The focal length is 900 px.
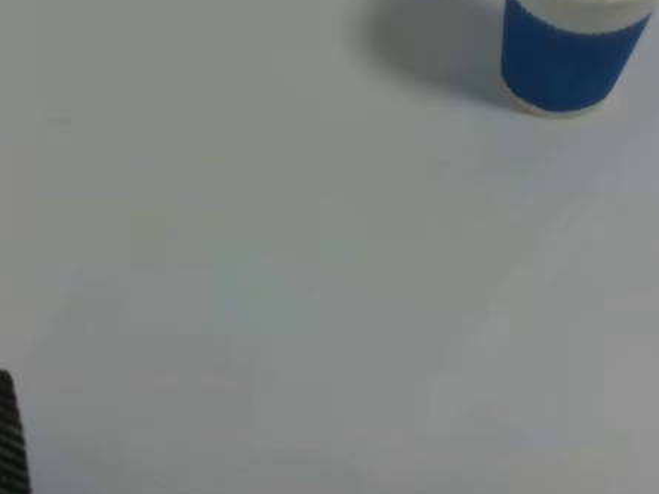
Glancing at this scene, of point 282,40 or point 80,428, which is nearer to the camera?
point 80,428

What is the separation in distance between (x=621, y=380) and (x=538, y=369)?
31 millimetres

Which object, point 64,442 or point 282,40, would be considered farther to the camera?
point 282,40

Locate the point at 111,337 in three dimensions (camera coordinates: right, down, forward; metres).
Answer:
(-0.087, 0.036, 0.363)

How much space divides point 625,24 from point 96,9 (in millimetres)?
269

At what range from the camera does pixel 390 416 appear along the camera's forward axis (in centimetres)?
34.0

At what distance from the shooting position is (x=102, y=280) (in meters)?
0.380

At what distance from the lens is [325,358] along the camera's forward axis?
0.356 meters

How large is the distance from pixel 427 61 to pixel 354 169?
0.262 feet

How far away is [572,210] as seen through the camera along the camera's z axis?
39.8cm

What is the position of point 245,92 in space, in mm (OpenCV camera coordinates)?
(-42, -77, 443)

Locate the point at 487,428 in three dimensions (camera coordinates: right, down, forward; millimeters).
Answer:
(58, 67, 337)

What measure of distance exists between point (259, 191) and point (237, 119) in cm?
4.7

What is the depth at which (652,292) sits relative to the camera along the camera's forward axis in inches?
14.64

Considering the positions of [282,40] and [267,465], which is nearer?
[267,465]

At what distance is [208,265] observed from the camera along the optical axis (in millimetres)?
384

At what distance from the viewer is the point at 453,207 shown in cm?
40.1

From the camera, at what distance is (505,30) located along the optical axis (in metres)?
0.417

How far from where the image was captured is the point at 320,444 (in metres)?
0.334

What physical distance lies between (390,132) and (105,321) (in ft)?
0.521

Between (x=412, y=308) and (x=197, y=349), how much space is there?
0.088 metres
